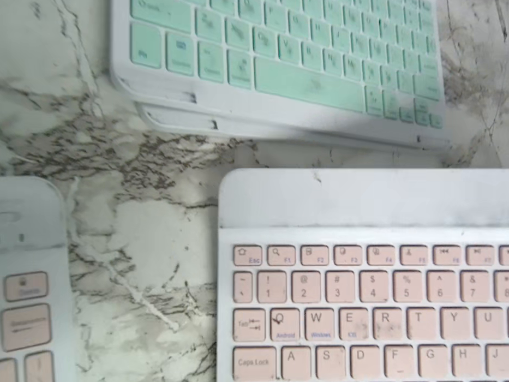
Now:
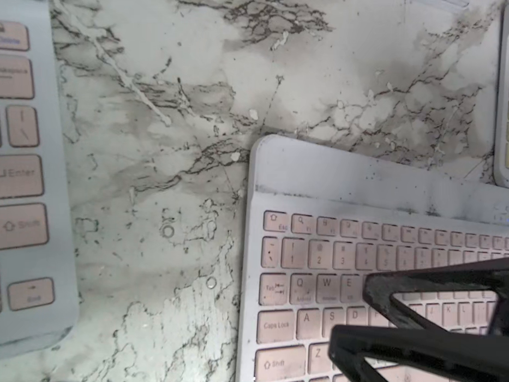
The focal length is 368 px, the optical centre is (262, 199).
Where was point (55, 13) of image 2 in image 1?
[73, 247]
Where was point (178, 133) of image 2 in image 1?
[185, 337]
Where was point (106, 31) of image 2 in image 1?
[119, 252]
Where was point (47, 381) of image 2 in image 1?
out of view
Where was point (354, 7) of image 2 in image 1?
hidden
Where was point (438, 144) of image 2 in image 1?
hidden
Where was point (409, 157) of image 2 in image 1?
hidden
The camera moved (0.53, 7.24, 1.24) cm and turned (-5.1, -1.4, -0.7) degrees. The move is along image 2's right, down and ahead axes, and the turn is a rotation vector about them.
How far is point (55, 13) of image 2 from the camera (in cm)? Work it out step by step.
In image 1: (73, 247)
Lens distortion: small, but non-square pixels can throw off triangulation
Estimated depth: about 14.2 cm
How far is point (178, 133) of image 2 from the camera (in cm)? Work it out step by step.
In image 1: (185, 337)
Lens distortion: small, but non-square pixels can throw off triangulation
Estimated depth: about 16.4 cm
